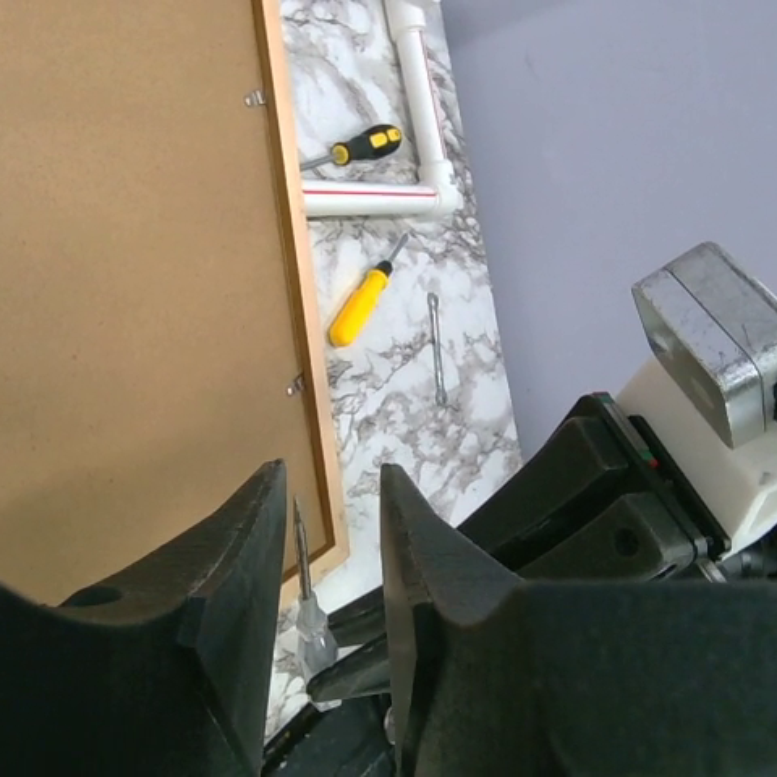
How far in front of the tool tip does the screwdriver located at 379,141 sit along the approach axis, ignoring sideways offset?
around 41.0 cm

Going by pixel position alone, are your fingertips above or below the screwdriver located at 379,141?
below

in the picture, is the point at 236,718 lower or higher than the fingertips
lower

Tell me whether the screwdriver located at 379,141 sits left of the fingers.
no

